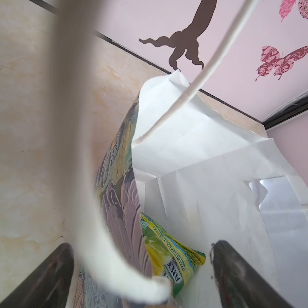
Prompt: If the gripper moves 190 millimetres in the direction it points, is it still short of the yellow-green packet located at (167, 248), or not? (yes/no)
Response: No.

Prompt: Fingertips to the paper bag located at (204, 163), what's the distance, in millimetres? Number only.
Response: 188

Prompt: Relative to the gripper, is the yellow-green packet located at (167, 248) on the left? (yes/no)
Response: No.

